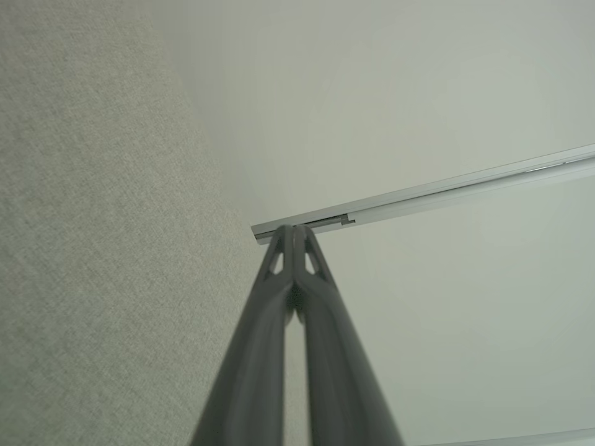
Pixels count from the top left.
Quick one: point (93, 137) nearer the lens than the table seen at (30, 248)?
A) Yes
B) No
B
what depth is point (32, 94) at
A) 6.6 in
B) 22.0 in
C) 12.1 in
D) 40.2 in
A
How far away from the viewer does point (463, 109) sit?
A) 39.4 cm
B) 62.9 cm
B
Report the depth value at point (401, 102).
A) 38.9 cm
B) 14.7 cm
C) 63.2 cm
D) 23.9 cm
C
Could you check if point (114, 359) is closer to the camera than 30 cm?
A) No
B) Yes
B
